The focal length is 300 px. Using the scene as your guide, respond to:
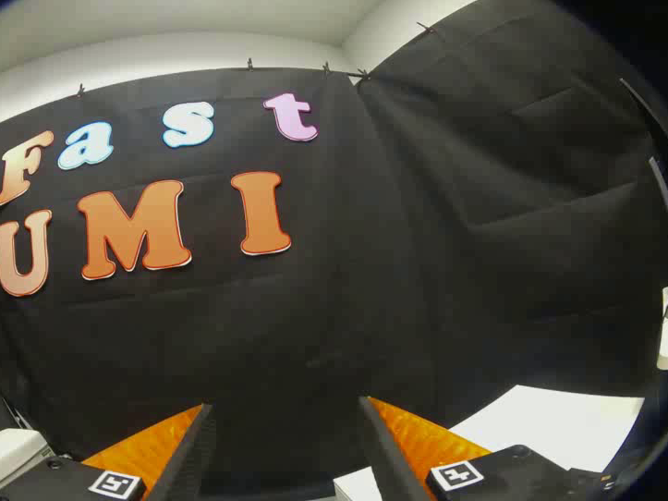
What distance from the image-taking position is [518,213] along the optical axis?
2.863 ft

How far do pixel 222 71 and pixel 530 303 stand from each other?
5.614 feet

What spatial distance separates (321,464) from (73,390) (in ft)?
3.29

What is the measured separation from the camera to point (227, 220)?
995mm

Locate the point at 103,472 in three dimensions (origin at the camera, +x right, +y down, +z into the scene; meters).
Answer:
(-0.066, 0.076, 0.045)

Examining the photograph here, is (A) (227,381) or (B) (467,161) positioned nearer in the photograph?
(A) (227,381)

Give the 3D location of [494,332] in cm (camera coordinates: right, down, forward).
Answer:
(56.5, 29.5, 90.1)

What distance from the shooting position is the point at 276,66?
1.36 metres

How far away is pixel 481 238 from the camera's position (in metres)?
0.97

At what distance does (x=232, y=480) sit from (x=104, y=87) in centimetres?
207.0

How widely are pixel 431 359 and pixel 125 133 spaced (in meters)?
1.60

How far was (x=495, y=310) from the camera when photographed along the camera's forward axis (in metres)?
0.91

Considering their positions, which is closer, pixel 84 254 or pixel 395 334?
pixel 84 254

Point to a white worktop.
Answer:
(562, 424)

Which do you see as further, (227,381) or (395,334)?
(395,334)

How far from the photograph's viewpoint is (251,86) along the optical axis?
122.4 cm

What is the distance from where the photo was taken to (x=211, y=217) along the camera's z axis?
972mm

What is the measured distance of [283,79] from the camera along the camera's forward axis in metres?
1.31
